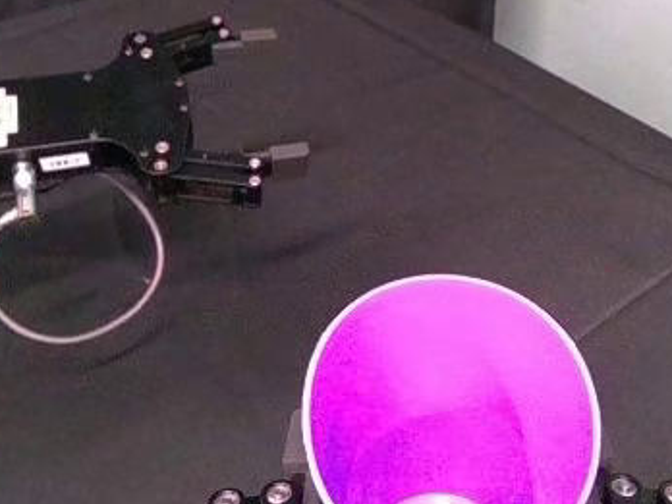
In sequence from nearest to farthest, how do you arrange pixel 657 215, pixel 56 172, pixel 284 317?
1. pixel 56 172
2. pixel 284 317
3. pixel 657 215

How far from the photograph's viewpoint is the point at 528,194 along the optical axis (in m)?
0.495

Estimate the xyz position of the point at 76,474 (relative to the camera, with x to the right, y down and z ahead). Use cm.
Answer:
(-11.8, 10.1, 36.7)

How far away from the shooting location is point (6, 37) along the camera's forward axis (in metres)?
0.716

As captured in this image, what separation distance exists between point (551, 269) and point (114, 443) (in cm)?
25.2

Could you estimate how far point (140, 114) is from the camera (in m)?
0.360

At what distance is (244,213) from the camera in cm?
49.9

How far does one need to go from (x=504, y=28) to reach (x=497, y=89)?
19.97 inches

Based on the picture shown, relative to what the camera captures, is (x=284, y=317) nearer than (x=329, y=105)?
Yes

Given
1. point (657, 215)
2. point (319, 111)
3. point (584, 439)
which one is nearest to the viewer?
point (584, 439)

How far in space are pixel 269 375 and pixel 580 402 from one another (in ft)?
0.839

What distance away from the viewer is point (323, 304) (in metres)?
0.435

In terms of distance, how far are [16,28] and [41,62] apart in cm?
8.8

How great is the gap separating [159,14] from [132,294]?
0.383 meters

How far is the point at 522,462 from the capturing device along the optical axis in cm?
18.7

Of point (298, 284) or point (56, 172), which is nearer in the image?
point (56, 172)

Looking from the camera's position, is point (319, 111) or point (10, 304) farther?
point (319, 111)

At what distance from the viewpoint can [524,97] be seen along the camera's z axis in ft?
1.903

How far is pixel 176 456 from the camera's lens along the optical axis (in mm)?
369

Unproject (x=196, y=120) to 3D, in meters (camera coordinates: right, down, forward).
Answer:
(-0.106, -0.101, 0.585)

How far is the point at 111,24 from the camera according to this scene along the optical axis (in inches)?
28.38

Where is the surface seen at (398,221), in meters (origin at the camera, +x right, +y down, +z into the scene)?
(0.040, -0.020, 0.484)

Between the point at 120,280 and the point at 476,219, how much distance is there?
0.219 metres
